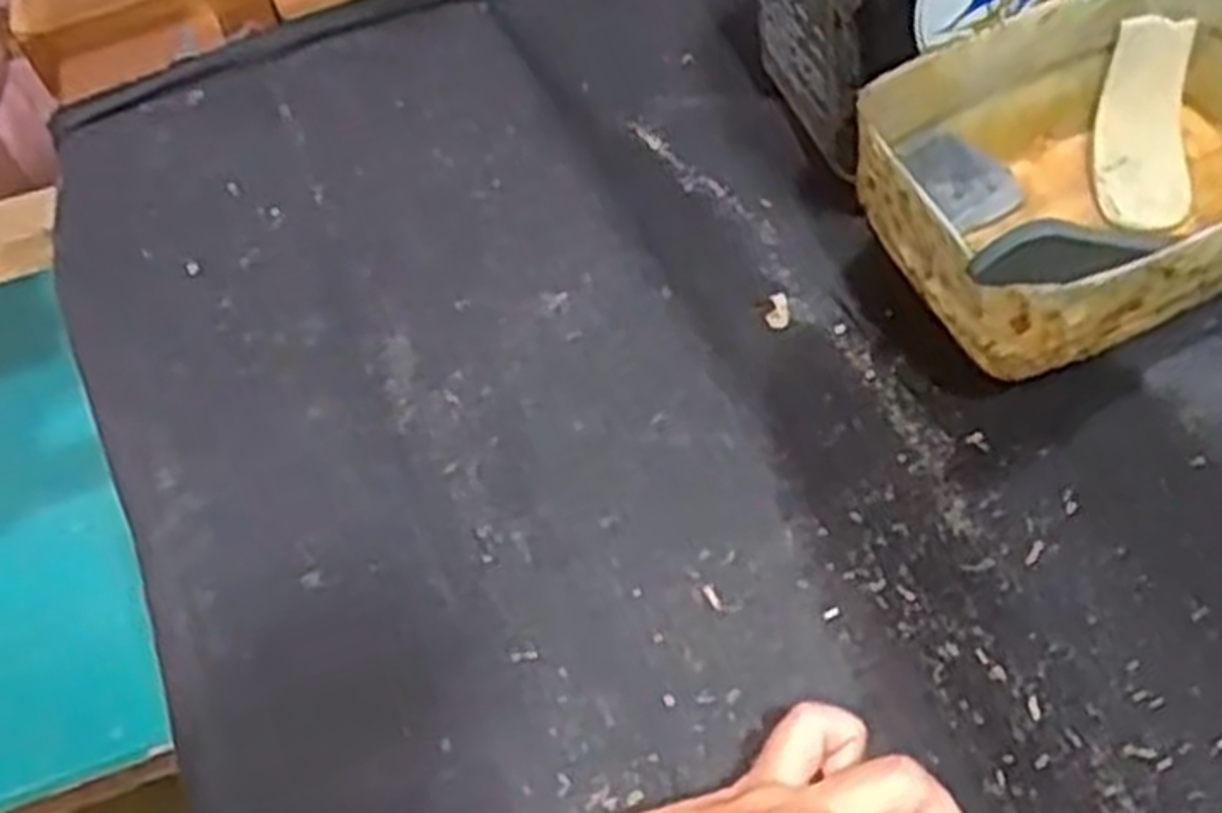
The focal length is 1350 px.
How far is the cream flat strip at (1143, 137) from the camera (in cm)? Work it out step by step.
Edge pixels: (1144, 14), (1140, 232)
Actual size ≈ 9.0 cm
Size in the image = sqrt((1144 - 1140)^2 + (232 - 14)^2) = 218 px
Distance = focal length * actual size / size in the image = 1350 * 9.0 / 218 = 55.7 cm
